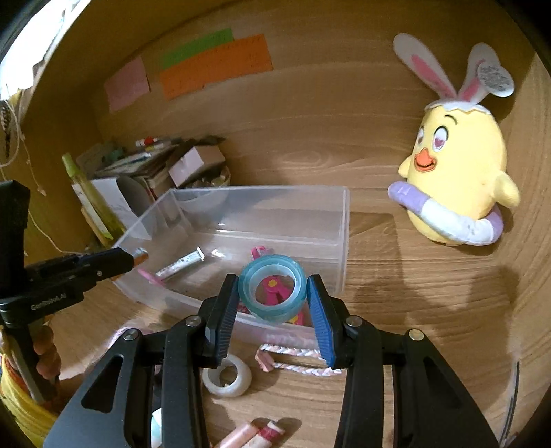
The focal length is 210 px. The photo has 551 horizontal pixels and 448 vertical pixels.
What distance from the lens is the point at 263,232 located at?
0.294 meters

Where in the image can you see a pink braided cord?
[299, 355]

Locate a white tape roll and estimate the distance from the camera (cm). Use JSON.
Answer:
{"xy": [227, 377], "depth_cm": 15.5}

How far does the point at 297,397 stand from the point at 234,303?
11.2 centimetres

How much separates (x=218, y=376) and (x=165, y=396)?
14.2 cm

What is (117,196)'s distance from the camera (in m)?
0.276

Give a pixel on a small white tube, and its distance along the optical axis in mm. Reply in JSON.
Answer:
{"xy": [181, 263], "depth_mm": 257}

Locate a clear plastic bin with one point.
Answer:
(338, 224)

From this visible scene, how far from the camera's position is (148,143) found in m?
0.356

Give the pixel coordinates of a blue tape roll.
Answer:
(271,289)

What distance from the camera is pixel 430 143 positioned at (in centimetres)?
17.0

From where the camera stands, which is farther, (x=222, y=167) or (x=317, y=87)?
(x=222, y=167)

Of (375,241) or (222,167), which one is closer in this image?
(375,241)

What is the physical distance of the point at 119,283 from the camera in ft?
0.638

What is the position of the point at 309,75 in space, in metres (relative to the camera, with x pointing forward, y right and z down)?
(0.242, 0.054, -0.217)

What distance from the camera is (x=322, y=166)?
1.094ft

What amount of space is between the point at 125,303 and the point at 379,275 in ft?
1.089

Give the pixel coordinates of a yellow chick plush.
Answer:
[458,180]

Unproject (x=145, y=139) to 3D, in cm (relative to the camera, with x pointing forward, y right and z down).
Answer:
(36.0, -26.2, -18.7)

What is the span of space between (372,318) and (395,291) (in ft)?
0.135

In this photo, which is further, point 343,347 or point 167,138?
point 167,138

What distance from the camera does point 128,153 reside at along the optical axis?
0.400 metres

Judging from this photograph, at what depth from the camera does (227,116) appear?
0.313m
